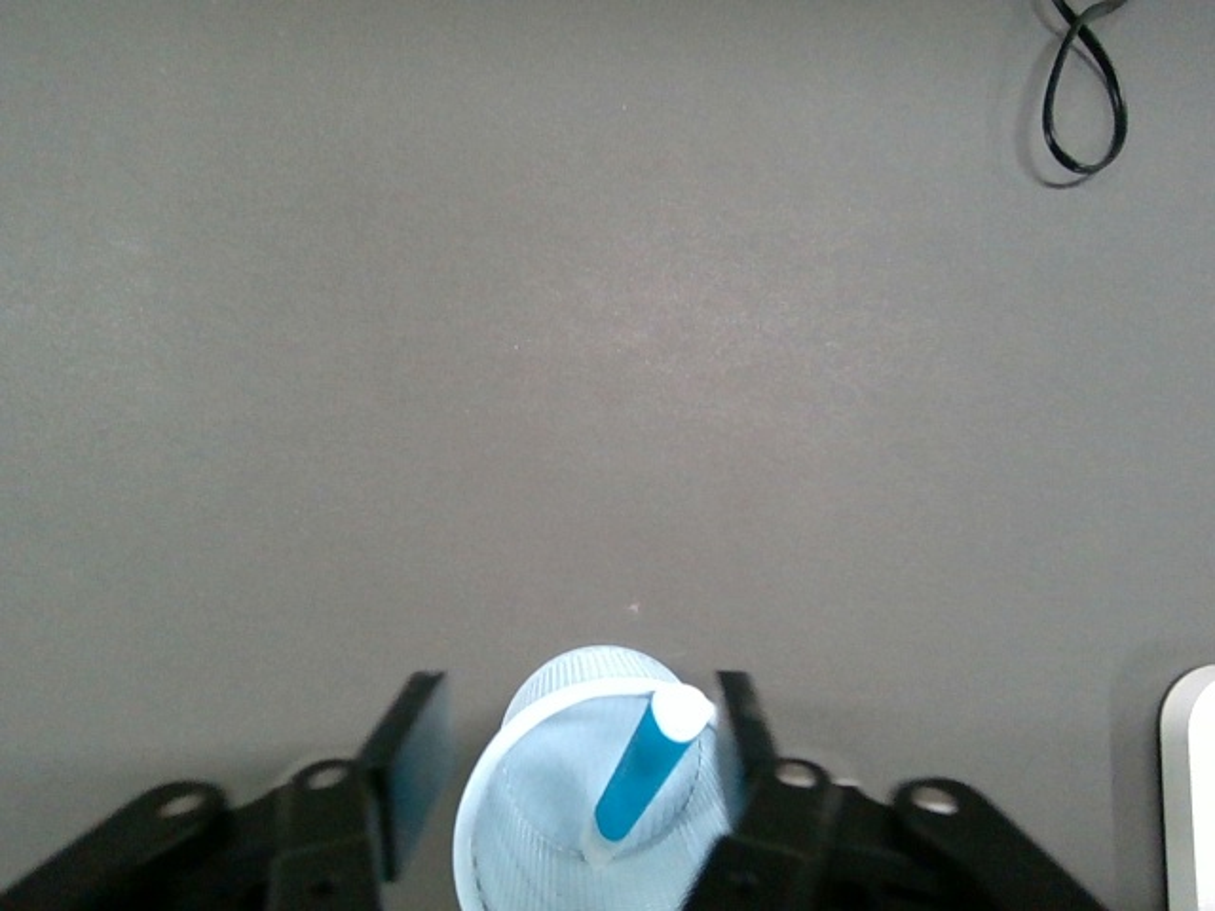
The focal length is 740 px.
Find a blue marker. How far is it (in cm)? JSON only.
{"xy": [676, 716], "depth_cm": 17.9}
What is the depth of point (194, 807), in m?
0.105
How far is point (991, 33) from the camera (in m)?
0.336
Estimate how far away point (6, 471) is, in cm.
28.2
